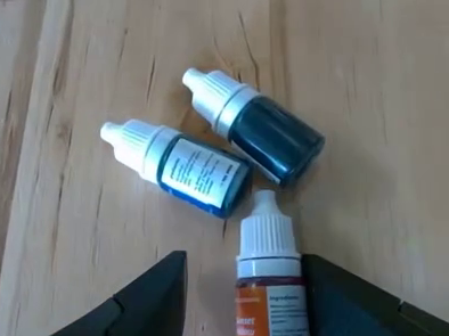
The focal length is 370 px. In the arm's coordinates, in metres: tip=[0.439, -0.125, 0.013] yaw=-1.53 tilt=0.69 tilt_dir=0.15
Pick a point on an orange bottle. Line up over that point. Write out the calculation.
Orange bottle: pixel (271, 310)
Where the gripper would land: (251, 272)
Gap right in the picture ~ 0.005 m
Gap up in the picture ~ -0.011 m
Picture right, in the arm's axes = (cos(yaw), sin(yaw)) = (cos(-1.53), sin(-1.53)) = (0.041, -0.999)
Picture up, in the arm's axes = (-sin(yaw), cos(yaw)) = (0.999, 0.041)
Move = gap right * picture right + gap up * picture up = 0.005 * (0.041, -0.999) + (-0.011) * (0.999, 0.041) = (-0.011, -0.005) m
Goal = tip + move = (0.439, -0.125) + (-0.011, -0.005) = (0.428, -0.130) m
Length of the move = sqrt((-0.011)**2 + (-0.005)**2) = 0.012 m
Lined up already (within 0.02 m)? 0.012 < 0.02, so yes
